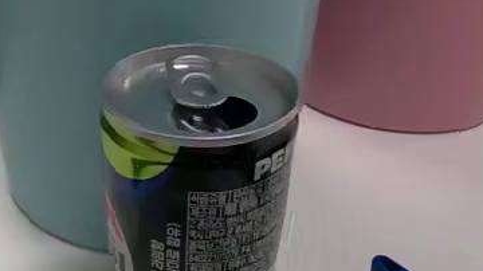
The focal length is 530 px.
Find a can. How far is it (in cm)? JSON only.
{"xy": [199, 220], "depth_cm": 12.8}
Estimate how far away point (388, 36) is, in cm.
28.2
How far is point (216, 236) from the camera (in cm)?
13.2
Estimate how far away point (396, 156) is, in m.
0.291
